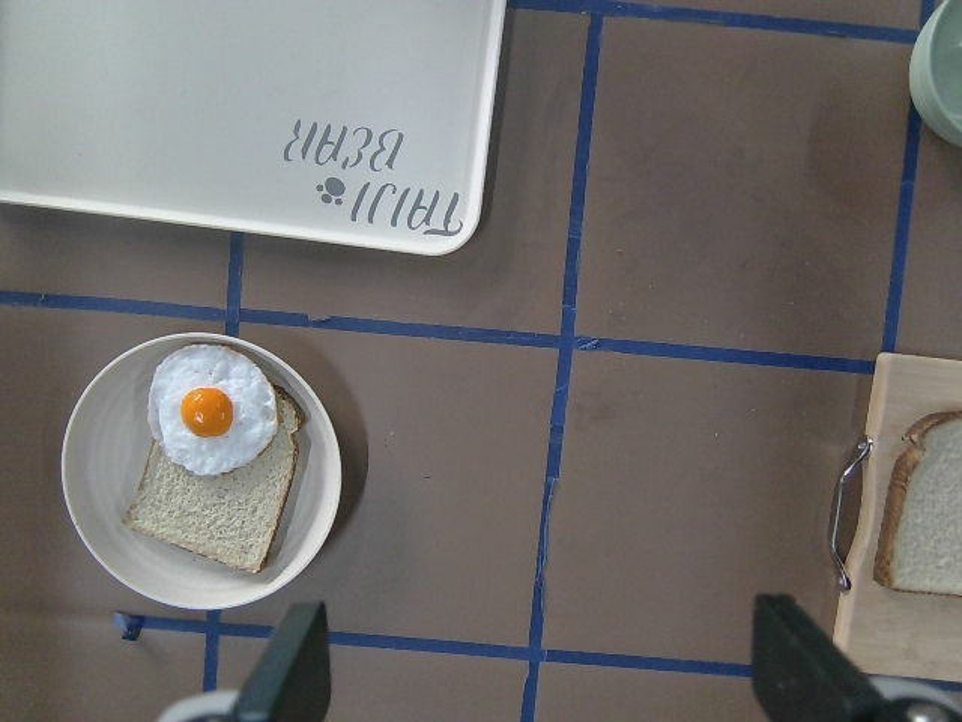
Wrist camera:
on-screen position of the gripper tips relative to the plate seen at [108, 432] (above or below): Below.
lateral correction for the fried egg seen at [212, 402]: Left.
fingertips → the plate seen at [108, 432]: 449 mm.
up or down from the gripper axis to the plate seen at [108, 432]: Down.
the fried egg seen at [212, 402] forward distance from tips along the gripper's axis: 320 mm.
